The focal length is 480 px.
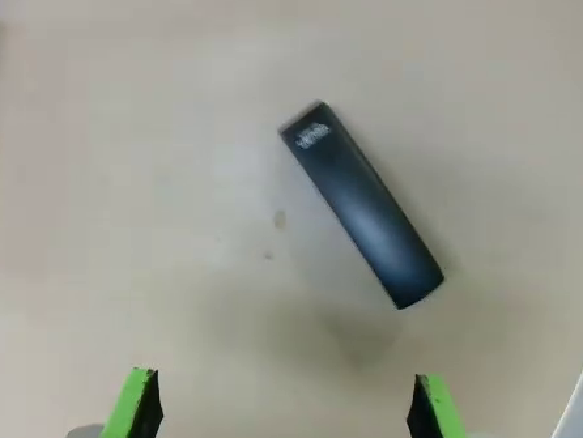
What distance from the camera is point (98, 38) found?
27.5cm

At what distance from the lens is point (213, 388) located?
28.5 cm

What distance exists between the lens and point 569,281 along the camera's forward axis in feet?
0.795

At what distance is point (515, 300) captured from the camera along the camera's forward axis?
251mm

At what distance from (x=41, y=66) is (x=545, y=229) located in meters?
0.334

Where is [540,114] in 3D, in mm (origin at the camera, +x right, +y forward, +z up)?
(139, 238, 59)

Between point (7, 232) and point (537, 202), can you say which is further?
point (7, 232)

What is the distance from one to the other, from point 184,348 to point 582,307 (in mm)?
243

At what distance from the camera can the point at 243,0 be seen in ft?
0.859

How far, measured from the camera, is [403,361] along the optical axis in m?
0.270

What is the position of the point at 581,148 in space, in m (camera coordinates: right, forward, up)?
(0.164, 0.234, 0.041)

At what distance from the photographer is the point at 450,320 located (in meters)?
0.261

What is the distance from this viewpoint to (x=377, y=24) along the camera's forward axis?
10.03 inches

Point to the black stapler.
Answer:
(360, 220)

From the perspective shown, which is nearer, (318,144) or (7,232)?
(318,144)

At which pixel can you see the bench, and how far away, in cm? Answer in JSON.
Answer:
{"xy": [165, 110], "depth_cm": 27.4}

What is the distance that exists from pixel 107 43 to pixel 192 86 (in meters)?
0.068
